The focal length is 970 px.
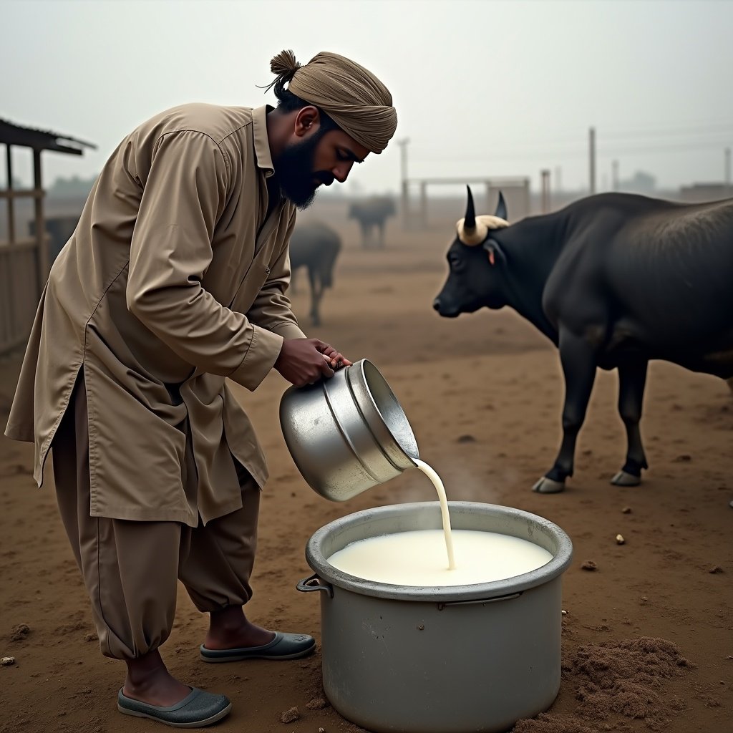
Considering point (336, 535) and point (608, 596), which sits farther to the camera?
point (608, 596)

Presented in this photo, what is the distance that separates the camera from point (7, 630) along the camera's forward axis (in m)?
3.40

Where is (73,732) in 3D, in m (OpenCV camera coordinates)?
(-0.80, 1.01, 2.65)

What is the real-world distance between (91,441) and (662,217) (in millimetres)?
3126

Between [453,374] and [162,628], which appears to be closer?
[162,628]

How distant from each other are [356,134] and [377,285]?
14317mm

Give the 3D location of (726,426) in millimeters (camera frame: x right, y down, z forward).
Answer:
(2253, 378, 6035)

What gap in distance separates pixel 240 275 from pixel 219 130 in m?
0.40

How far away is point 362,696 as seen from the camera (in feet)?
8.23

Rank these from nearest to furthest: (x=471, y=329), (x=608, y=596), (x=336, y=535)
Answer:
(x=336, y=535), (x=608, y=596), (x=471, y=329)

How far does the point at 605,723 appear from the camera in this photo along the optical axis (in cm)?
257

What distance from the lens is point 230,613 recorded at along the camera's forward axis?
3057 millimetres

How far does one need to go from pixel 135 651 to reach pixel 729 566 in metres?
2.38

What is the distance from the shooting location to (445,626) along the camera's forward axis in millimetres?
2338

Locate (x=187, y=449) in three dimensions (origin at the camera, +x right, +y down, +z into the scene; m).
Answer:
(-0.50, 0.23, 2.71)

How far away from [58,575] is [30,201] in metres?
19.3

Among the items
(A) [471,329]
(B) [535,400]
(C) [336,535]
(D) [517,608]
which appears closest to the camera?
(D) [517,608]

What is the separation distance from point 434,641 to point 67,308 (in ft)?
4.17

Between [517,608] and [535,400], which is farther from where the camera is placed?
[535,400]

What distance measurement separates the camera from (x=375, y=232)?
84.9ft

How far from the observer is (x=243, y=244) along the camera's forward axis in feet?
8.52

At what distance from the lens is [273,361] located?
2486 mm

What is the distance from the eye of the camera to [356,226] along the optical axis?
93.9ft
